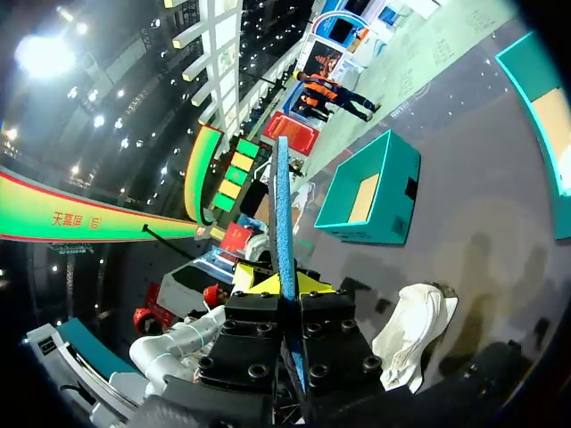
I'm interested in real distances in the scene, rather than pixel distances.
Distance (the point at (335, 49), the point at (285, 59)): 147.5 in
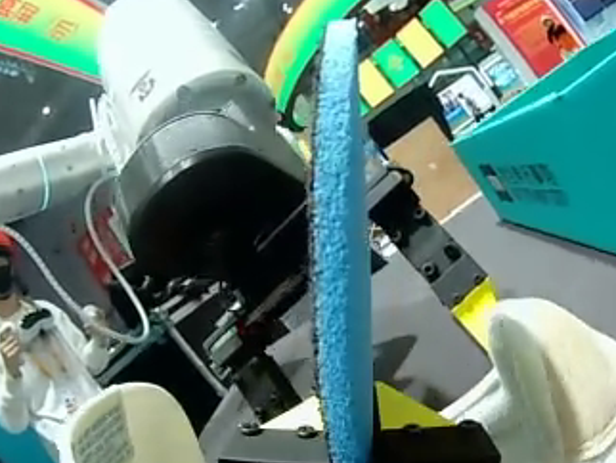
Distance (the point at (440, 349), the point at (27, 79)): 272.0 in
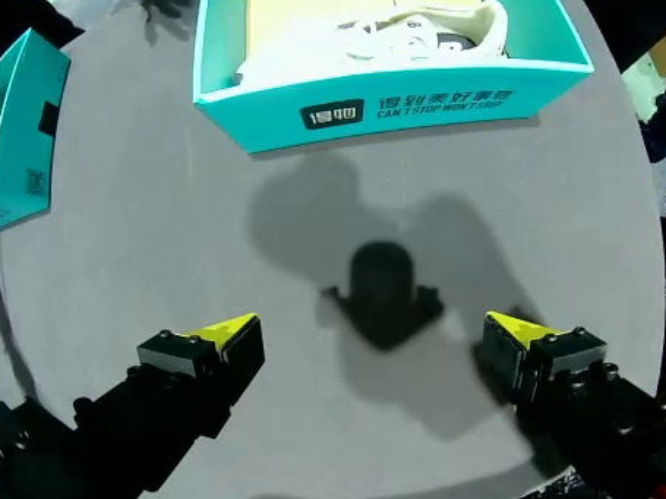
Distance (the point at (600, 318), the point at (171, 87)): 27.4 in
